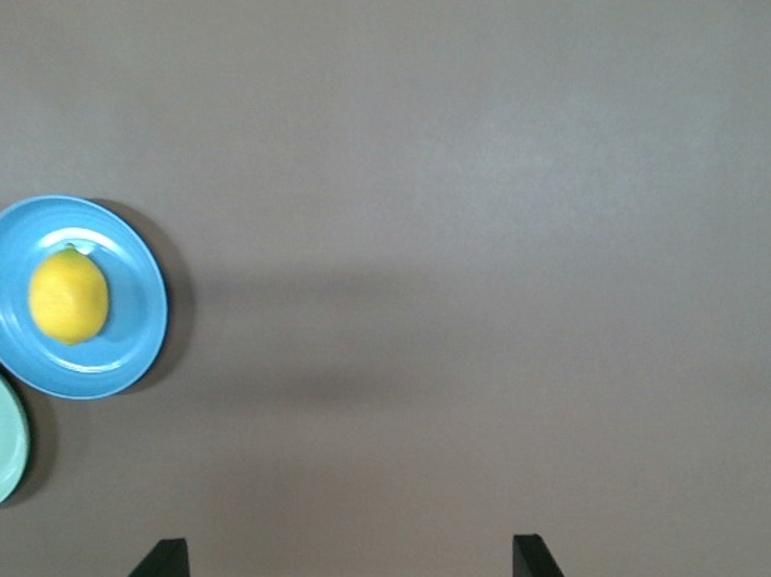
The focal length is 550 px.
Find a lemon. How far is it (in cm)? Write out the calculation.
Pixel: (67, 290)
Edges: (46, 257), (90, 337)
Span in pixels = sqrt((90 - 46)**2 + (337 - 257)**2) = 91 px
True span ~ 8.0 cm
Distance from the camera = focal length * true span / span in pixels = 550 * 8.0 / 91 = 48.4 cm
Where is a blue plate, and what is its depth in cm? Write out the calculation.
Pixel: (39, 226)
Edges: (68, 196), (68, 397)
Span in pixels = 397 - 196 = 201 px
True span ~ 19.5 cm
Distance from the camera = focal length * true span / span in pixels = 550 * 19.5 / 201 = 53.4 cm
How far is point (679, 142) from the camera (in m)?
0.47
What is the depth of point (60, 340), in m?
0.51
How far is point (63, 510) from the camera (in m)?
0.60
